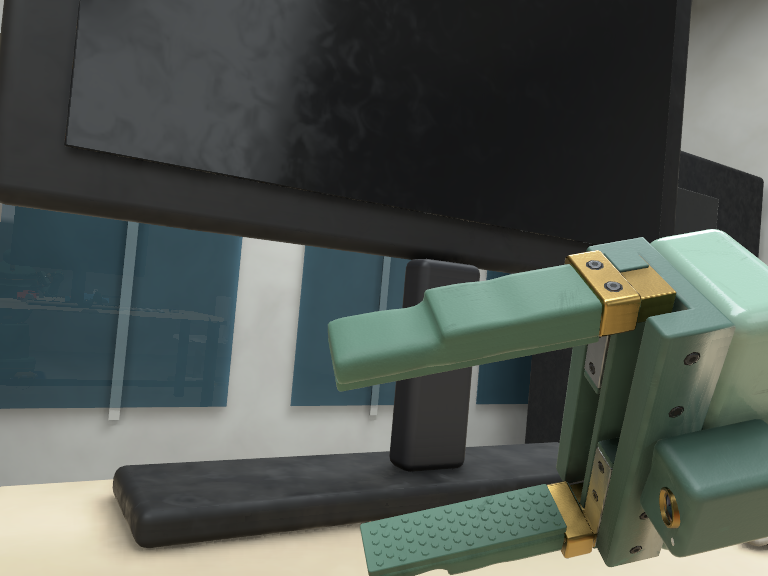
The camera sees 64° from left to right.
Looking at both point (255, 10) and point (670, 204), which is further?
point (670, 204)

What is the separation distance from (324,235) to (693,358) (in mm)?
467

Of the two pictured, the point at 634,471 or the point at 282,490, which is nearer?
the point at 634,471

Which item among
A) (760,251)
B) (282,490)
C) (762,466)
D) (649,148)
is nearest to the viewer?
(762,466)

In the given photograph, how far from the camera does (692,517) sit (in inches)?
6.76

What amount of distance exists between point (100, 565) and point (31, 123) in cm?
33.1

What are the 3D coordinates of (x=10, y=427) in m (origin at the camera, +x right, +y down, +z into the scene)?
(-1.390, 0.519, 2.303)

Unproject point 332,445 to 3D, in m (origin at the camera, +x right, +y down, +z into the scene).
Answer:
(-0.249, 0.762, 2.994)

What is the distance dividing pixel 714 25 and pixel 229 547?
4423mm

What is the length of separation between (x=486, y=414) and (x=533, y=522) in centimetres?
335.8

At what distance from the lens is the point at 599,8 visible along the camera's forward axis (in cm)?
79.1

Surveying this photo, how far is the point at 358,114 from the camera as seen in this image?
0.615m

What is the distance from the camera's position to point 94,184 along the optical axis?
49.8 centimetres

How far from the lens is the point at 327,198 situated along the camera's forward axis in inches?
23.81

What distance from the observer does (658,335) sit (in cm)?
16.3

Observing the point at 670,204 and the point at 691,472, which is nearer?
the point at 691,472

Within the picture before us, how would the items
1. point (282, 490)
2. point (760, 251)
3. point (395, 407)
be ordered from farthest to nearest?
1. point (760, 251)
2. point (395, 407)
3. point (282, 490)

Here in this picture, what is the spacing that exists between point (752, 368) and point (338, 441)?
9.667 feet

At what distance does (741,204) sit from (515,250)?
3176 millimetres

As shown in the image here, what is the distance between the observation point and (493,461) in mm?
713

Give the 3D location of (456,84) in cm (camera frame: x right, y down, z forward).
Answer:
(7.9, -22.2, 67.6)

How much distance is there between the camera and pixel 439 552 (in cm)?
22.4

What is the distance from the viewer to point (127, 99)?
1.657 feet
